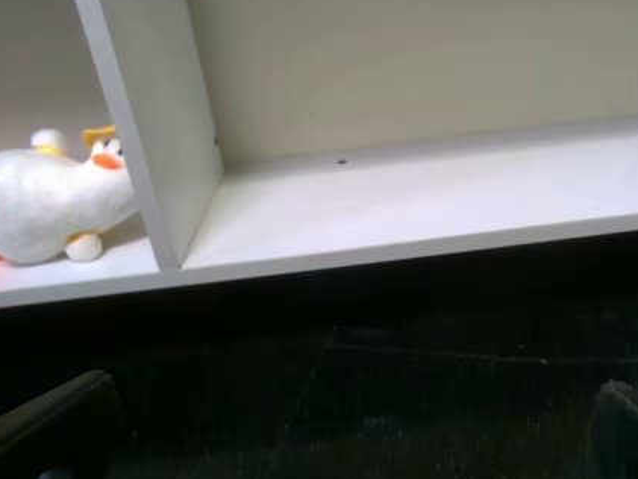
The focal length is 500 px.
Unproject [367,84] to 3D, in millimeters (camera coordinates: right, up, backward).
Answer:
(45, 144, -455)

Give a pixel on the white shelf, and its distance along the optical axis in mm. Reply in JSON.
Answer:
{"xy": [509, 182], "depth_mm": 367}

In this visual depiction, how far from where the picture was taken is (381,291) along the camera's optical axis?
1.389ft

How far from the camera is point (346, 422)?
1.009 feet

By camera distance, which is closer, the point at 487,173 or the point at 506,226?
the point at 506,226

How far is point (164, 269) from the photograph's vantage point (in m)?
0.319

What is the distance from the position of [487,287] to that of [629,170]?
0.141m

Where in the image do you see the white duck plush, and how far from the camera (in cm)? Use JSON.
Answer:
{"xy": [41, 205], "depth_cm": 32.8}

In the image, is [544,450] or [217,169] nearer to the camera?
[544,450]

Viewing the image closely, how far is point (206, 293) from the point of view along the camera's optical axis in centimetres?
46.5

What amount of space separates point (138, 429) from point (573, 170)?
14.31 inches

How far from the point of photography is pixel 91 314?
0.464 m

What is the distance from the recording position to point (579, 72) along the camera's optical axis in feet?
1.469

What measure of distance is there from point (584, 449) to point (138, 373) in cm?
30.3

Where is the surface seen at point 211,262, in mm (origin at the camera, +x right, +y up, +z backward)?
(-67, -15, -317)

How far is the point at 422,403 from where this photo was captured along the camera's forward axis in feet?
1.013

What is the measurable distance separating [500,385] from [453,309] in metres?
0.084

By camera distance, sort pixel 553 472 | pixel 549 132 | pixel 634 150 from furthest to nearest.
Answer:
1. pixel 549 132
2. pixel 634 150
3. pixel 553 472

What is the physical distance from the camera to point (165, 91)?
0.335m
